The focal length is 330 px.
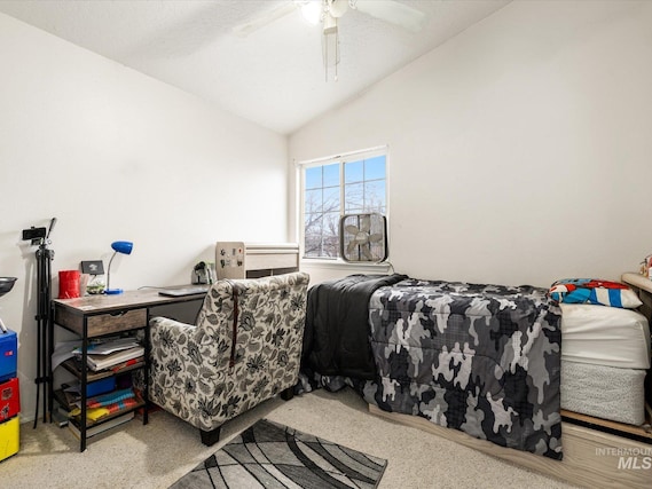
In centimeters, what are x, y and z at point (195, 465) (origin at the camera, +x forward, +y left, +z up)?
(162, 66, -111)

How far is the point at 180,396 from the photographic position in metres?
1.84

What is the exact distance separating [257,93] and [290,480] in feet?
9.83

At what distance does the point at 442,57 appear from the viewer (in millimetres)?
2989

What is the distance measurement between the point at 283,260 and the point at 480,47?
2571mm

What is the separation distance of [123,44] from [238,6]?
33.9 inches

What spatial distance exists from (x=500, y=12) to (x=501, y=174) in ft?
4.31

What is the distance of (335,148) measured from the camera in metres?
3.61

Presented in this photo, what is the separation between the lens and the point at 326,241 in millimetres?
3783

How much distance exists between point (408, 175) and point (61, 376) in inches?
124

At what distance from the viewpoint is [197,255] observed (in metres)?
2.99

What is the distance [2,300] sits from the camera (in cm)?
187

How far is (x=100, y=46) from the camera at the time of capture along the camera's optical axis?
7.24ft

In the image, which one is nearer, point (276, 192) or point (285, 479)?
point (285, 479)

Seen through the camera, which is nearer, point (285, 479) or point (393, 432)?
point (285, 479)

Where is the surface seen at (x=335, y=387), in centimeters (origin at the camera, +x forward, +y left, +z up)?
(242, -6, -105)

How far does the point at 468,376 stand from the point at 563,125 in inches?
77.3

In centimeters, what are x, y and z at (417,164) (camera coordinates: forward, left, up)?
(313, -85, 75)

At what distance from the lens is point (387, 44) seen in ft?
9.20

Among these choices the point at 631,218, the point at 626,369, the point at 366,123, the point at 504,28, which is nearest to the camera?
the point at 626,369

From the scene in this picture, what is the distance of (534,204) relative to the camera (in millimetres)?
2602

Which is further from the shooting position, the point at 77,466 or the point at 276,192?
the point at 276,192

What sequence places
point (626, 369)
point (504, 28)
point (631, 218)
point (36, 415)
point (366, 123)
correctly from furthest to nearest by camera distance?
point (366, 123) > point (504, 28) > point (631, 218) > point (36, 415) > point (626, 369)
